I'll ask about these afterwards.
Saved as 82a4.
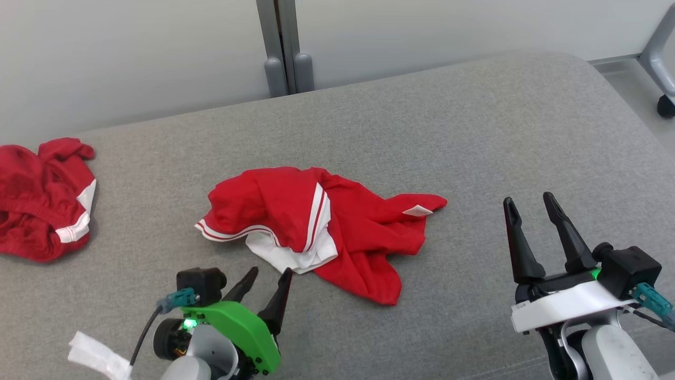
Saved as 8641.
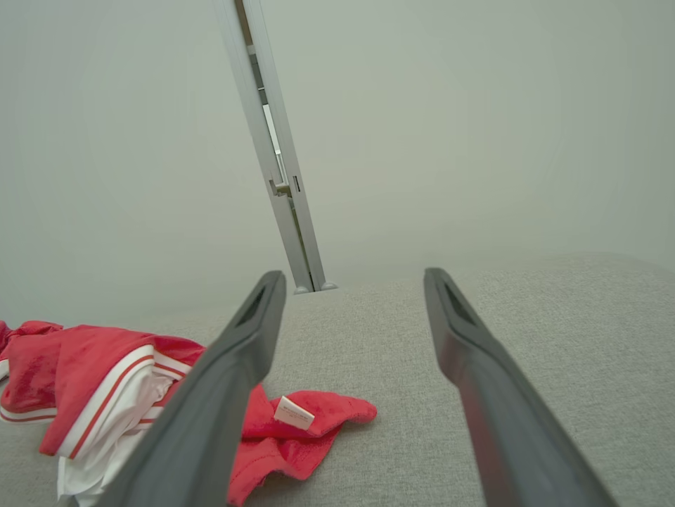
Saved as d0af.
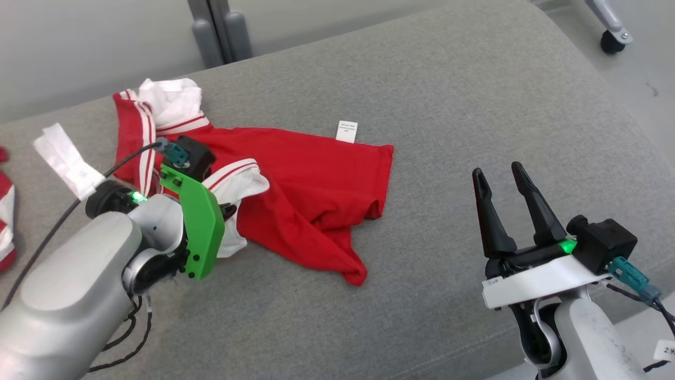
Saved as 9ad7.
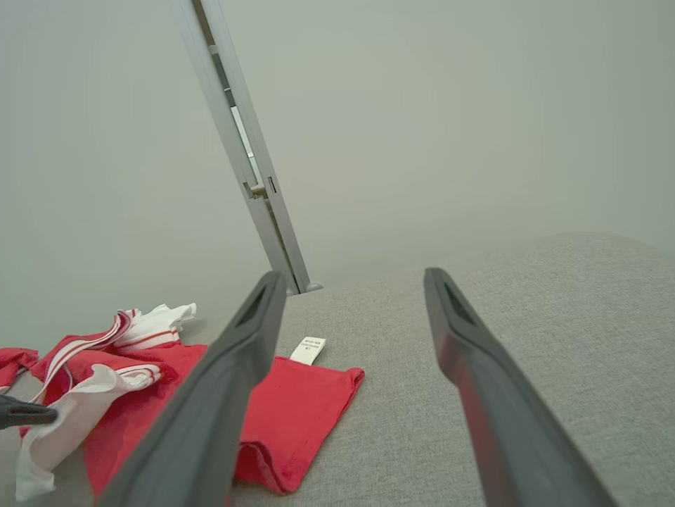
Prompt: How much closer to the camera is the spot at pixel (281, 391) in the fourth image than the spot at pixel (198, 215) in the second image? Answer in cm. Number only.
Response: 49

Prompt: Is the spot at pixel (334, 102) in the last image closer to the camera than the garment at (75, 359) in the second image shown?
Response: No.

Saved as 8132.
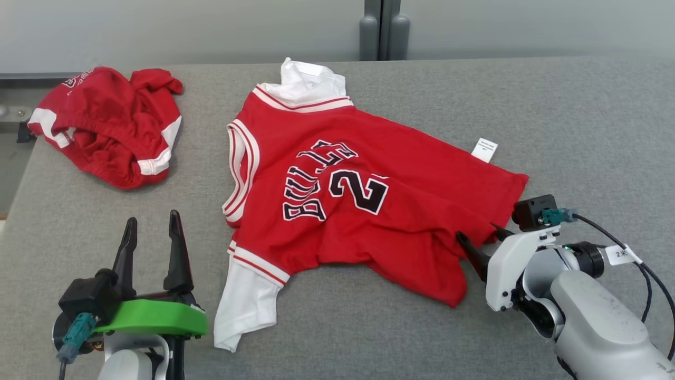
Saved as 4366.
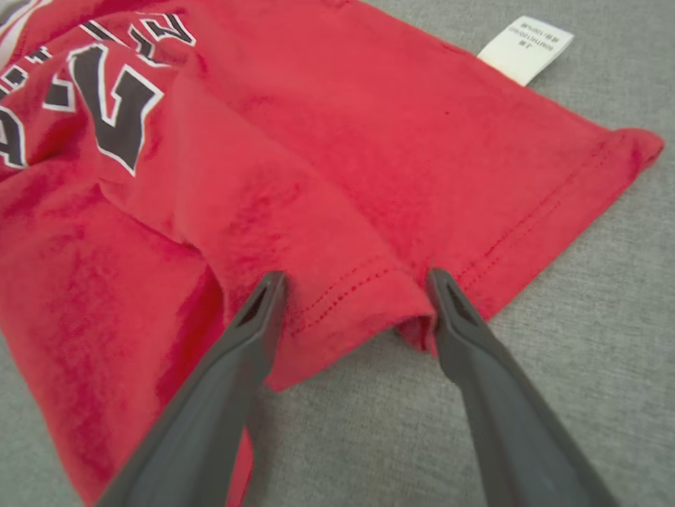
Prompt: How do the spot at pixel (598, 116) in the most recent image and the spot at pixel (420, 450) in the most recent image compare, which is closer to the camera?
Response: spot at pixel (420, 450) in the most recent image

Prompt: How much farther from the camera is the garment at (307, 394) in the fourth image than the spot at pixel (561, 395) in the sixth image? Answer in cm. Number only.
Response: 20

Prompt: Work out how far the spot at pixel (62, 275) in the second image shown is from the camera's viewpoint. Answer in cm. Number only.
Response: 90

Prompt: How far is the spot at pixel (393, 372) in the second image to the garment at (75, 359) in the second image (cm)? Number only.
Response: 27

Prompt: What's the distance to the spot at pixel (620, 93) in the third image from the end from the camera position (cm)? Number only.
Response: 65

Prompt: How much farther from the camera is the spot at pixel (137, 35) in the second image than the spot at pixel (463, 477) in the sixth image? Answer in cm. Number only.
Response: 56

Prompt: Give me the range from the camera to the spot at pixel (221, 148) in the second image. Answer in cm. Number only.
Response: 74

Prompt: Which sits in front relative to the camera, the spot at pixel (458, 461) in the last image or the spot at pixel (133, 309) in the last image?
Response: spot at pixel (458, 461) in the last image

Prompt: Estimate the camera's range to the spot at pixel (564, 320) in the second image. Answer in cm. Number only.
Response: 35

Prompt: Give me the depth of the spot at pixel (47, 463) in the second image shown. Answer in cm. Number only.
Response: 30

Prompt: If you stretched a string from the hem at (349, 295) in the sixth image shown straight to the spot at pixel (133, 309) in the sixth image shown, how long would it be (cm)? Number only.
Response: 9

